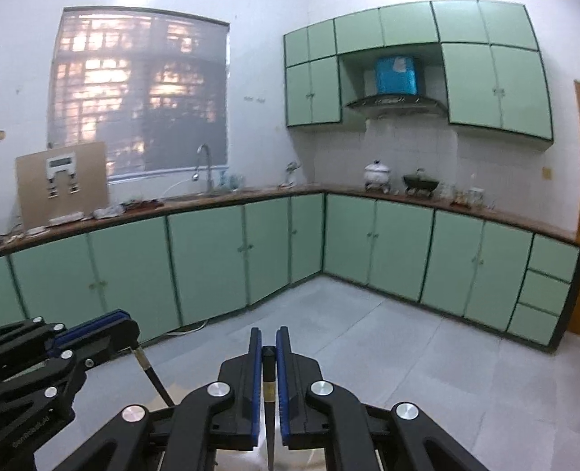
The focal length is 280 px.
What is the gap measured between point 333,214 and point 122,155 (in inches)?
66.64

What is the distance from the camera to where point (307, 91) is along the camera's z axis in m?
2.33

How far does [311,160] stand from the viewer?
2.95m

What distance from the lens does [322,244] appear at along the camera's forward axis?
95.28 inches

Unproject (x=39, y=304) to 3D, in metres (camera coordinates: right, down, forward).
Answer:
(-1.186, 0.290, 0.874)

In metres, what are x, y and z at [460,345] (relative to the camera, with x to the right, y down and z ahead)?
(1.096, 0.655, 1.398)

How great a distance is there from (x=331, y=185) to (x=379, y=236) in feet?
3.27

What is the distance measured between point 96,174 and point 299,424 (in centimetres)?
158.8

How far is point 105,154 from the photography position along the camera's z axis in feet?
4.01

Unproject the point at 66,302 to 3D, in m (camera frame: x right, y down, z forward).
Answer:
(-1.084, 0.297, 0.987)

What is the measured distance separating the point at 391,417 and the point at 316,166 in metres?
3.05

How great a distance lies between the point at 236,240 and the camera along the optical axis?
66.37 inches

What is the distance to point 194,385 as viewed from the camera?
3.678 feet

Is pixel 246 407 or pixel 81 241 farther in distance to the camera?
pixel 81 241

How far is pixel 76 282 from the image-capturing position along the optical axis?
3.358 feet

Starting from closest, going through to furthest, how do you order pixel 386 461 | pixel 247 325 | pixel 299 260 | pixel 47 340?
1. pixel 386 461
2. pixel 47 340
3. pixel 247 325
4. pixel 299 260

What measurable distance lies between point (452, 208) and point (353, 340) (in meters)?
1.08

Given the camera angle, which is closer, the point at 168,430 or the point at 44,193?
the point at 168,430

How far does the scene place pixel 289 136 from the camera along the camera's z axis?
266.0 centimetres

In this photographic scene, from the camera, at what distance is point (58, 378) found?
8.2cm

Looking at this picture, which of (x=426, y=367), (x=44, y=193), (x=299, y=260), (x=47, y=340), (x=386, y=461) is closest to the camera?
(x=386, y=461)

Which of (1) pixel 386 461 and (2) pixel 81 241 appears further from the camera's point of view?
(2) pixel 81 241

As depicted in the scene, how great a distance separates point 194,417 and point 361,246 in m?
2.20
